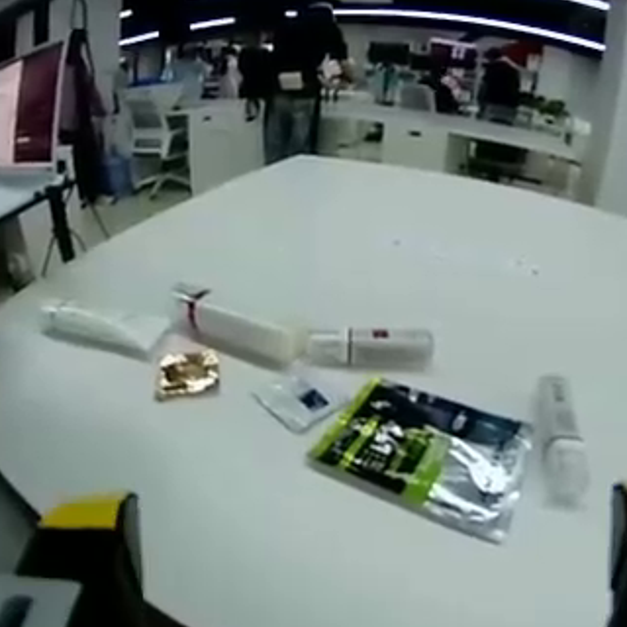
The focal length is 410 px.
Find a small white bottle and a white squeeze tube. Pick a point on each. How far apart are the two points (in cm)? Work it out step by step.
Small white bottle: at (402, 349), depth ≈ 39.3 cm
White squeeze tube: at (241, 332), depth ≈ 39.5 cm
Difference across the image ≈ 16.0 cm
Depth difference = 39.5 - 39.3 = 0.2 cm
Total distance = √(difference across the image² + depth difference²) = √(16.0² + 0.2²) = 16.0 cm
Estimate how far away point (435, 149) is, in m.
2.306
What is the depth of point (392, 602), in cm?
20.5
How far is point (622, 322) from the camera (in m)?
0.507
